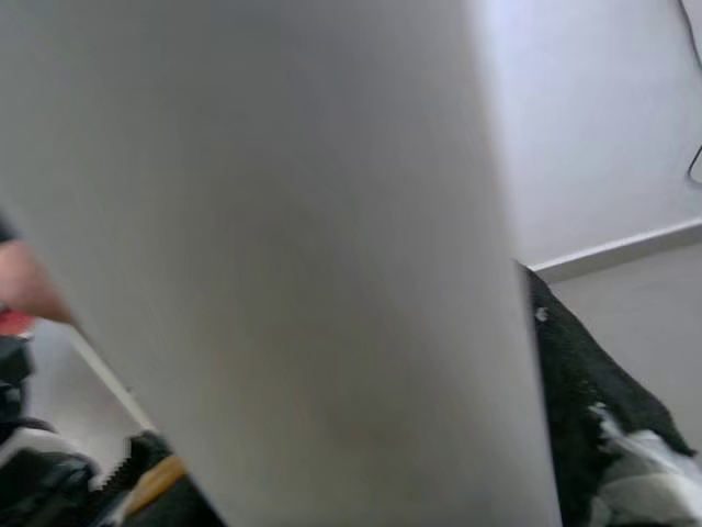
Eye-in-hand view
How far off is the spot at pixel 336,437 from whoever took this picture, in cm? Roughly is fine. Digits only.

6

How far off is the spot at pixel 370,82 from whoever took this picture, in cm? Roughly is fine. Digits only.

5

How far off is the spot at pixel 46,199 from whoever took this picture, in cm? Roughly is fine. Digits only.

5

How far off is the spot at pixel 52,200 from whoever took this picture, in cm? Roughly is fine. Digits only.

5

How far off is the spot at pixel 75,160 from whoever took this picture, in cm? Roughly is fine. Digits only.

5

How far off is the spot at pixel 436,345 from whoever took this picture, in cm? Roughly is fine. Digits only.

6

